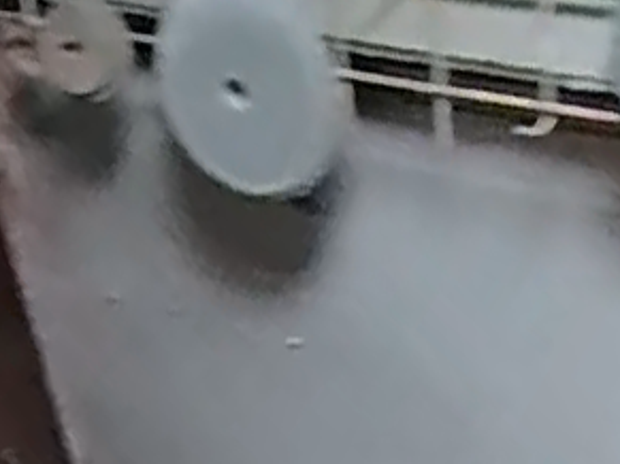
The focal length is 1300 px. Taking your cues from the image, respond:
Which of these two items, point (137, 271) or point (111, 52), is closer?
point (111, 52)

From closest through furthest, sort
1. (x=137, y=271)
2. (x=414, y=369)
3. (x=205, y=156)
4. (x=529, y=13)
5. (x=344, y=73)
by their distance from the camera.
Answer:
(x=529, y=13)
(x=344, y=73)
(x=205, y=156)
(x=414, y=369)
(x=137, y=271)

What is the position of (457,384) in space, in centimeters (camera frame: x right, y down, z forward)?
(8.4, 8.7, 74.1)

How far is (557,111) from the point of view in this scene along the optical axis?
0.55 metres

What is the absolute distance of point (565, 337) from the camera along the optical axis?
2.230 feet

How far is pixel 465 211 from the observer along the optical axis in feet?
2.12

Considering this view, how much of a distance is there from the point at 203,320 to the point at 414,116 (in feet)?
0.91

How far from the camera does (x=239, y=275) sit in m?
0.79

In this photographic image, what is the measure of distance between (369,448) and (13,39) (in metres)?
0.33

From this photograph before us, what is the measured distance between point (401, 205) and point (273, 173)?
68 millimetres

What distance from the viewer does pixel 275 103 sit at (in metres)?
0.63

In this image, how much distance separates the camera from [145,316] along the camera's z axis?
2.787 feet

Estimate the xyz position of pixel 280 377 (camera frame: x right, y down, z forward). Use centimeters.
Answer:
(-1.9, 9.1, 81.8)

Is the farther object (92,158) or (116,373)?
(116,373)

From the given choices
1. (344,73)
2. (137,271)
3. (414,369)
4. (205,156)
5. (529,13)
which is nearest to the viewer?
(529,13)

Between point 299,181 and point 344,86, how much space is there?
59 mm

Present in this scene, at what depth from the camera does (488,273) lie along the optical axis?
67.7cm

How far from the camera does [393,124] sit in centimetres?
61.9

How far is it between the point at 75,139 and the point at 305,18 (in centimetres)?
26.2

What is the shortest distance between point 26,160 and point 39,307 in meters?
0.14

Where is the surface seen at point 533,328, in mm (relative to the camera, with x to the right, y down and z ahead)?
(119, 51, 687)

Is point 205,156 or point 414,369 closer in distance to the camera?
point 205,156

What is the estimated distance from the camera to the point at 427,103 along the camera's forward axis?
59.3 cm
